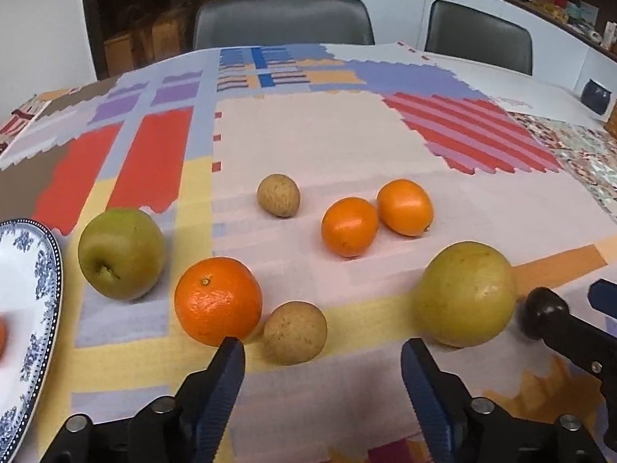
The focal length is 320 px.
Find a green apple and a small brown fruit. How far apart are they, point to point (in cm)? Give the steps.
Green apple: pixel (121, 252), depth ≈ 12.7 cm
Small brown fruit: pixel (295, 333), depth ≈ 12.8 cm
Offset in the image plane ≈ 8.8 cm
Depth offset = 12.8 − 12.7 = 0.1 cm
Total distance = √(offset in the image plane² + depth offset²) = √(8.8² + 0.1²) = 8.8 cm
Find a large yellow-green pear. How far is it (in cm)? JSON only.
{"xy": [467, 294], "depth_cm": 12.3}
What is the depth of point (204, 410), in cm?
7.4
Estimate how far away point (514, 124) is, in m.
0.34
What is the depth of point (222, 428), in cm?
8.6
